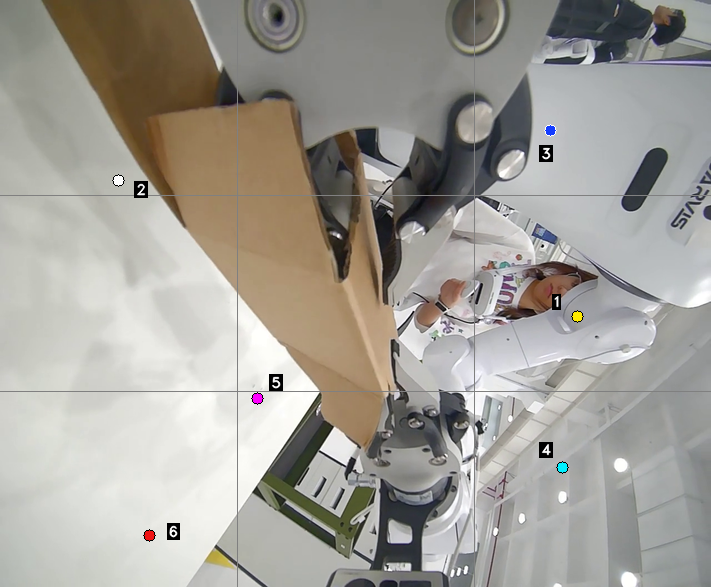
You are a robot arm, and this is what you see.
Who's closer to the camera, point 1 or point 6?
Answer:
Point 6
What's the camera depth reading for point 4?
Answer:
4629 mm
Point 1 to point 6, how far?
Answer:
672 mm
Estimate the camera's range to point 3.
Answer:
336 mm
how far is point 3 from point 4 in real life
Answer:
6278 mm
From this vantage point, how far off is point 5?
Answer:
399 mm
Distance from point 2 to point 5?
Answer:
321 mm
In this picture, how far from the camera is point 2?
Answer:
174 mm
